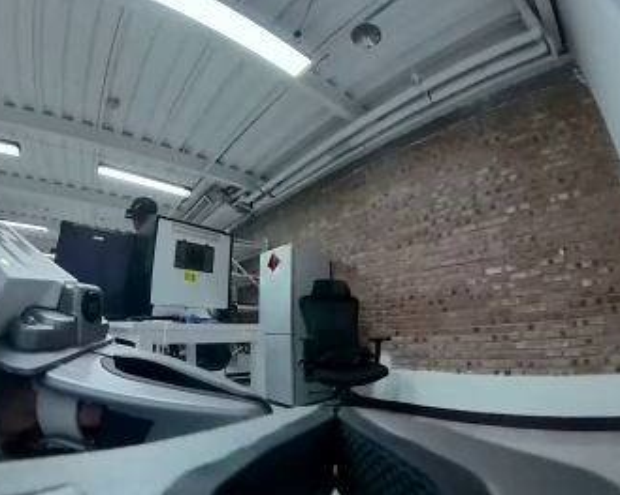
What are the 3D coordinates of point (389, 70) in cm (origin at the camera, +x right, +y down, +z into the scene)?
(68.9, -162.8, 232.2)

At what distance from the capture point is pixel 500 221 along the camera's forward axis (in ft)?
5.929

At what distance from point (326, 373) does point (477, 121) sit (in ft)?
7.630

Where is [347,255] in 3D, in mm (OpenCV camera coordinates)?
(393, 77, 2951)

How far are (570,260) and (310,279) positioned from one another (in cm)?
218.6

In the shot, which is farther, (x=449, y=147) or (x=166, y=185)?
(x=166, y=185)

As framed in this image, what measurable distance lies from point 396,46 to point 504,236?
177.1 centimetres

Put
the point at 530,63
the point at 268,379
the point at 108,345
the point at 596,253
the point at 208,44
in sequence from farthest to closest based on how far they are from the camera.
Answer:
the point at 268,379
the point at 208,44
the point at 530,63
the point at 596,253
the point at 108,345

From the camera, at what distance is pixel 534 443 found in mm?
1123

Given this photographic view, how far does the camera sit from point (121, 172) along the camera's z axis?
10.399ft

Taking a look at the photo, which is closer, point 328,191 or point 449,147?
point 449,147

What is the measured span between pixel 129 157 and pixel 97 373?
13.387 ft

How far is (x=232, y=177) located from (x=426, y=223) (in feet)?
9.015

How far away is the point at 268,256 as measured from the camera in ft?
9.466

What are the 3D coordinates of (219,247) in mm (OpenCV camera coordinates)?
(-480, -3, 1488)

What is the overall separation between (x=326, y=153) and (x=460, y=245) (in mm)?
1740

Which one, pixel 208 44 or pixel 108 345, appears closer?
pixel 108 345

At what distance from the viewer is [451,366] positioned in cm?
188.4

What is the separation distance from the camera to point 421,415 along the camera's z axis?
193.6 cm

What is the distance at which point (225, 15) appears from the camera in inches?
58.90

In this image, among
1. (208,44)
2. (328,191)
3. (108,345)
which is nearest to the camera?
(108,345)

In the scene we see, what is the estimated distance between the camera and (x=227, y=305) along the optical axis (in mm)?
1448

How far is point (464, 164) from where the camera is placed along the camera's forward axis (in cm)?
210.0
